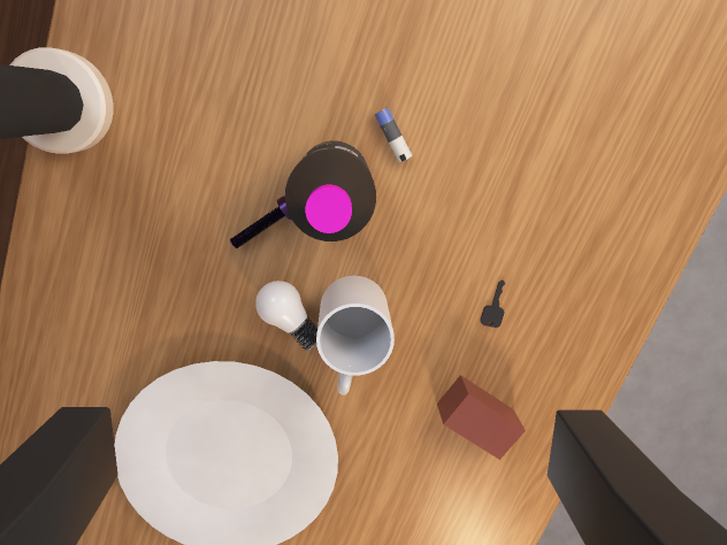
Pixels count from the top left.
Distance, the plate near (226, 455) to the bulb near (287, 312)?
The distance is about 201 mm.
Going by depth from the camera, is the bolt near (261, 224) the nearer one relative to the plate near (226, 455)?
Yes
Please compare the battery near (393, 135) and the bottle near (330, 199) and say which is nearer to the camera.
The nearer one is the bottle.
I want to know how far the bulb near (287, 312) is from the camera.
About 529 mm.
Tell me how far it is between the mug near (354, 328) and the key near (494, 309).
Just about 145 mm.
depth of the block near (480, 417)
Estimated at 568 mm.
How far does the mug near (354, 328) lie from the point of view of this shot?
It's about 576 mm away.
